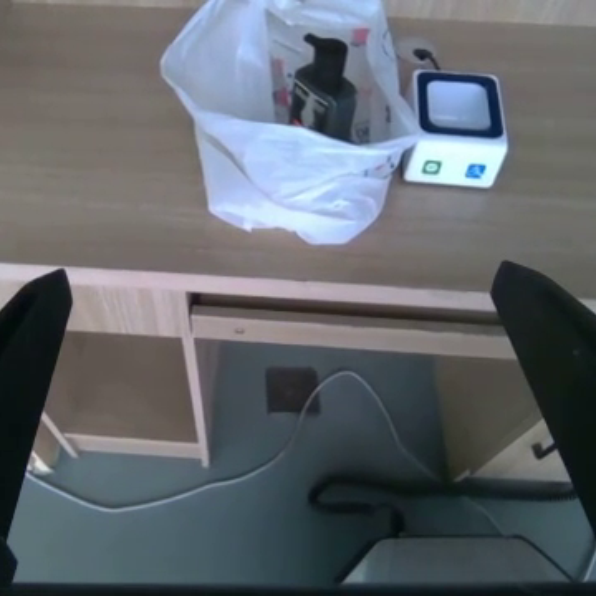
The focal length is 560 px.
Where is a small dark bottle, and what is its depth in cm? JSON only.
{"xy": [322, 93], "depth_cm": 50.8}
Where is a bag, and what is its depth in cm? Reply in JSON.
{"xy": [297, 181], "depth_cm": 48.0}
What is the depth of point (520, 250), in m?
0.53
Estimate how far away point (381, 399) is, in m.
1.17
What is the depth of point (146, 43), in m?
0.72
